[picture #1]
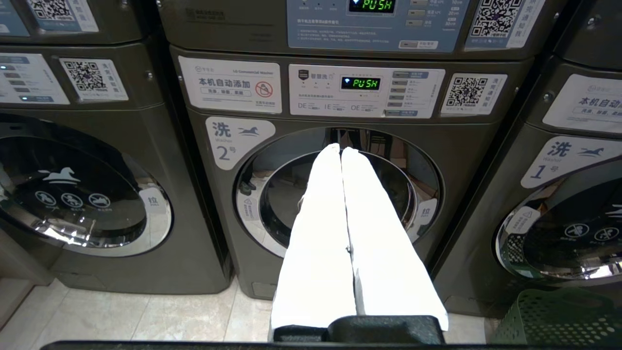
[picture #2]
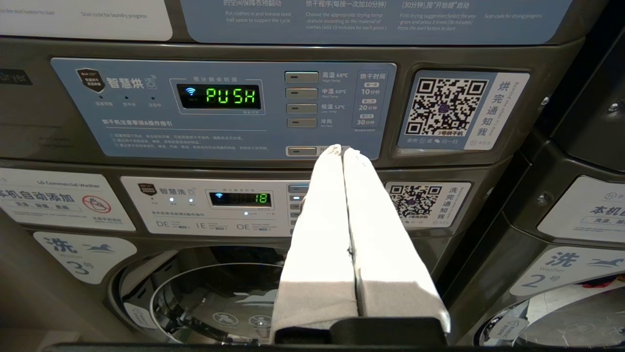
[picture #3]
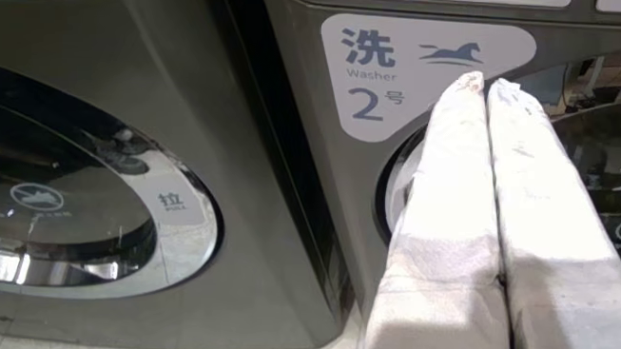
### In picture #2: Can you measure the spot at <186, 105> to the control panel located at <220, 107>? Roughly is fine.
Approx. 30 mm

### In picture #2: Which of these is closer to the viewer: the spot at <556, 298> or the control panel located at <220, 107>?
The control panel located at <220, 107>

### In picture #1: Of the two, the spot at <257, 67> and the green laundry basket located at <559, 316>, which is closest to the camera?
The spot at <257, 67>

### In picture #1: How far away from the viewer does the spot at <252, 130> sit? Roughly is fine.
Approx. 670 mm

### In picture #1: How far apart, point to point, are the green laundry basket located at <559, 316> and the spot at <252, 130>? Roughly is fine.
Approx. 1049 mm

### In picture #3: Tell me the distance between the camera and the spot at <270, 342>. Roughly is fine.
Approx. 1116 mm

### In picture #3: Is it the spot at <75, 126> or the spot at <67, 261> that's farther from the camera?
The spot at <67, 261>

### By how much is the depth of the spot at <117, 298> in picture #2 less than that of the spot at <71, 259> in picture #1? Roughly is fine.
487 mm

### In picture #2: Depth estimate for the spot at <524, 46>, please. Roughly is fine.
Approx. 255 mm

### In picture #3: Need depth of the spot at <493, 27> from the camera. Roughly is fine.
Approx. 393 mm

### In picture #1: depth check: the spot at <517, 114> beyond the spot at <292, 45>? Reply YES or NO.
YES

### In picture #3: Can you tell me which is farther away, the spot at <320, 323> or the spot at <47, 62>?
The spot at <320, 323>

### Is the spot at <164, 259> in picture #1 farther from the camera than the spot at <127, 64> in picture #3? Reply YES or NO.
YES

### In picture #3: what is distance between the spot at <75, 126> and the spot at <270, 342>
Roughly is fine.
Approx. 624 mm

